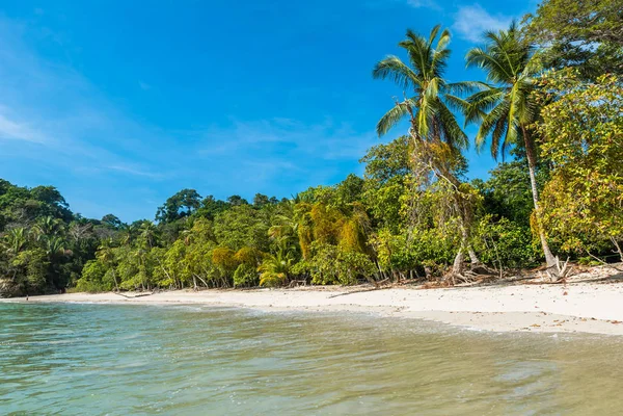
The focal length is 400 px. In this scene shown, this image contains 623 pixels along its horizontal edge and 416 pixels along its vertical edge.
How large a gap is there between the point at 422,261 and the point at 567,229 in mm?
9515

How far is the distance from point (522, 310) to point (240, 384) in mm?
7530

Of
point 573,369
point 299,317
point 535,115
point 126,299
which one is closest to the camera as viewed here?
point 573,369

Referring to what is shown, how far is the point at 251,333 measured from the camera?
986 centimetres

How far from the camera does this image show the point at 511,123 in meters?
18.0

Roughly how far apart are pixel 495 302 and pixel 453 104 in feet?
41.7

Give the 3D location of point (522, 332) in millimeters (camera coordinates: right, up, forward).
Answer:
(3735, -2193, 7141)

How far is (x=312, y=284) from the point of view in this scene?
3088 cm

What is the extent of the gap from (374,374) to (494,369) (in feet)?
4.61

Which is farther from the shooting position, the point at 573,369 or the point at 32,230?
the point at 32,230

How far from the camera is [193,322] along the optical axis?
1339 centimetres

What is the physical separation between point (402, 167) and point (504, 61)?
8.63m

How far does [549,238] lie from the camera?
631 inches

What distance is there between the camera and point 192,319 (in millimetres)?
14562

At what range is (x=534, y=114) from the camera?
57.9 feet

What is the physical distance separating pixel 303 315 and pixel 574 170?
9210mm

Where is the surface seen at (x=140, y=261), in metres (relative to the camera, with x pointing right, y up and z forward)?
(-20.25, -6.34, 47.91)

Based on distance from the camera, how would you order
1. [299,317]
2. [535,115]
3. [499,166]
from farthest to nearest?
[499,166]
[535,115]
[299,317]

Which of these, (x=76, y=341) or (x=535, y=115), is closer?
(x=76, y=341)

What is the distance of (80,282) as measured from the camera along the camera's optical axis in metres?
53.6

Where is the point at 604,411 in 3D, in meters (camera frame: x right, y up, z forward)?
(2.30, -1.59, 3.16)

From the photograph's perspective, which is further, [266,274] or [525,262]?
[266,274]

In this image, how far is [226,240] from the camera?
3750cm
